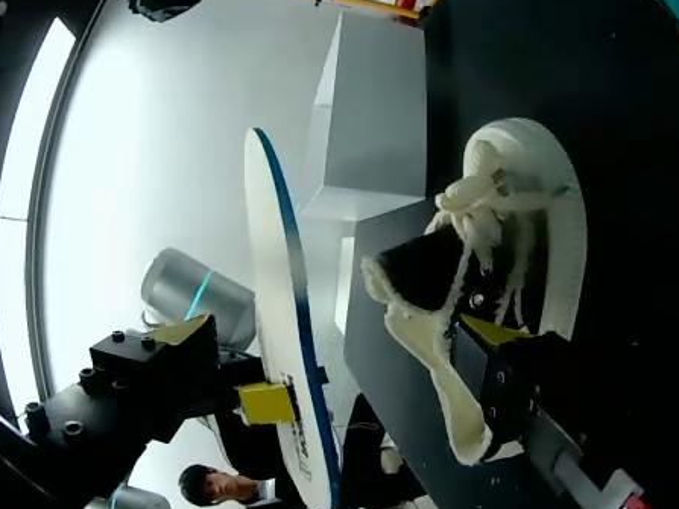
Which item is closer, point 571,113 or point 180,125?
point 571,113

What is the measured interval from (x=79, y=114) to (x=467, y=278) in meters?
2.299

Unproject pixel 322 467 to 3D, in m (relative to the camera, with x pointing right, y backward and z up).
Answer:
(-0.008, -0.136, -0.108)

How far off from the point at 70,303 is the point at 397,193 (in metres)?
2.093

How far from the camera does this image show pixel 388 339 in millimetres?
523

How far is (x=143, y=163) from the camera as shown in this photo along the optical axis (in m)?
1.517

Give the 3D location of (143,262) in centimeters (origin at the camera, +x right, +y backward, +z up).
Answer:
(-108.6, -155.4, -7.6)

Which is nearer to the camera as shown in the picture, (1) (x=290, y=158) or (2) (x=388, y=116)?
(2) (x=388, y=116)

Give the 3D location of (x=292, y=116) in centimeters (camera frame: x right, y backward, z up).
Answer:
(-26.5, -165.5, 76.3)

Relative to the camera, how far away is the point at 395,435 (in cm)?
43.5

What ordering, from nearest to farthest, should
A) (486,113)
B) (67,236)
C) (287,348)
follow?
(287,348), (486,113), (67,236)

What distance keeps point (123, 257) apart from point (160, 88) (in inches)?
39.95

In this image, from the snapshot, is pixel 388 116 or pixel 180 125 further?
pixel 180 125

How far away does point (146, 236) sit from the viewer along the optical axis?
154.9 centimetres

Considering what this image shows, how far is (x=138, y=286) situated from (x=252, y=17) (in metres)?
1.792

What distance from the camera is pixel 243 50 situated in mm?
1580

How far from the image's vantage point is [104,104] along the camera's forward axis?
1.436m

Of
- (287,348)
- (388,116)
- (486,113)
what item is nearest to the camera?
(287,348)

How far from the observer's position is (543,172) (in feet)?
0.546

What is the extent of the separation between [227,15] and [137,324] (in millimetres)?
1989

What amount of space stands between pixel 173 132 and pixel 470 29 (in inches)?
67.21

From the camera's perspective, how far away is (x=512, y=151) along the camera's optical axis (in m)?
0.179

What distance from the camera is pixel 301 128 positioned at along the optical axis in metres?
1.669
